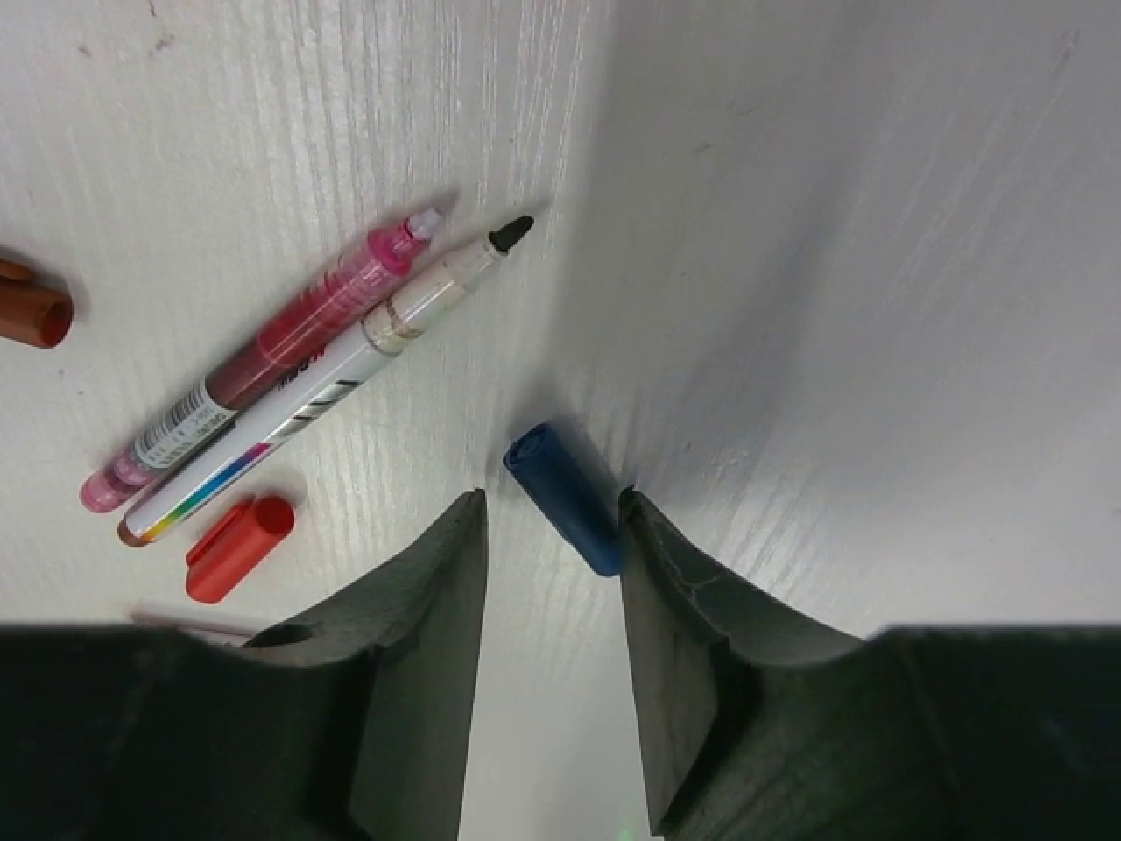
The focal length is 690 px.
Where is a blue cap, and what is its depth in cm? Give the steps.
Position in the image: (547, 472)
Endpoints: (550, 520), (591, 487)
Apparent span = sqrt((591 - 550)^2 + (520 - 487)^2) = 53 px
Actual span ≈ 1.1 cm
Depth = focal length * actual span / apparent span = 690 * 1.1 / 53 = 14.3 cm
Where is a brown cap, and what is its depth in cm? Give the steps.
Position in the image: (37, 316)
Endpoints: (24, 342), (39, 288)
Apparent span = sqrt((39 - 24)^2 + (342 - 288)^2) = 56 px
Actual span ≈ 1.1 cm
Depth = focal length * actual span / apparent span = 690 * 1.1 / 56 = 13.6 cm
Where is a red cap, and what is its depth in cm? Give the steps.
Position in the image: (251, 530)
Endpoints: (215, 525), (255, 565)
Apparent span = sqrt((255 - 215)^2 + (565 - 525)^2) = 57 px
Actual span ≈ 1.4 cm
Depth = focal length * actual span / apparent span = 690 * 1.4 / 57 = 16.9 cm
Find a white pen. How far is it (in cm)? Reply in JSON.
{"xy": [359, 351], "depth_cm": 12.2}
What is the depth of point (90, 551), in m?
0.189
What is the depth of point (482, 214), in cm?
11.1
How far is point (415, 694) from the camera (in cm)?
7.7
